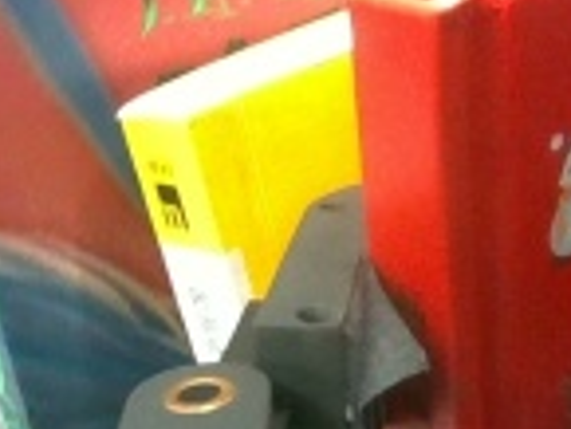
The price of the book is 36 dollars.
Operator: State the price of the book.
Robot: 36 dollars
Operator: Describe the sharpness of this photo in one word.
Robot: Blurry
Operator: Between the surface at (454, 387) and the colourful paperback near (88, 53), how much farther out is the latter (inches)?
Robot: 1.8 in.
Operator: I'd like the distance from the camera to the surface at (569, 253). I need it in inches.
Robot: 3.2 in.
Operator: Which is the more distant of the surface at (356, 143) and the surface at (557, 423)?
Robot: The surface at (356, 143).
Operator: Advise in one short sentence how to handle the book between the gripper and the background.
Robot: Grip it gently by its spine and covers so that the pages don't bend.
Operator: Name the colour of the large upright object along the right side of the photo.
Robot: Bright red
